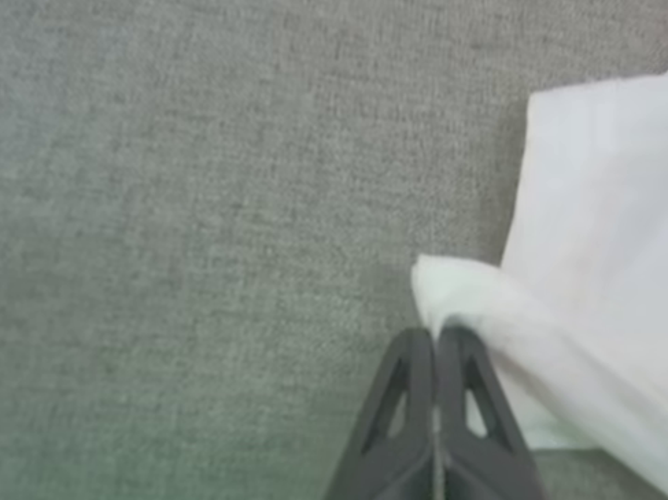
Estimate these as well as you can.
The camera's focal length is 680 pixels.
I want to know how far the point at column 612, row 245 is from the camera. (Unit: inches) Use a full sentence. In camera coordinates, the point at column 612, row 245 has a depth of 4.8 in.
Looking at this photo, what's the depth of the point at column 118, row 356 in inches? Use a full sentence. From the lens, the point at column 118, row 356 is about 4.6 in away.
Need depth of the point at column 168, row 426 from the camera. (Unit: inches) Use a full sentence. The camera's distance to the point at column 168, row 426 comes out to 4.5 in.
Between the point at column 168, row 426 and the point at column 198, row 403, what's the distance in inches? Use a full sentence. In the real scene, the point at column 168, row 426 and the point at column 198, row 403 are separated by 0.2 in, point to point.
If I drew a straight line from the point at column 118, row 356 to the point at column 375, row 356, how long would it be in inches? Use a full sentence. The point at column 118, row 356 and the point at column 375, row 356 sit about 1.7 in from each other.
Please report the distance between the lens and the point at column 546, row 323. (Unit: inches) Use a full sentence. Looking through the camera, the point at column 546, row 323 is about 4.3 in away.
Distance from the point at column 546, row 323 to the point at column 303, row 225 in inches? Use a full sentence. The distance of the point at column 303, row 225 from the point at column 546, row 323 is about 1.8 in.
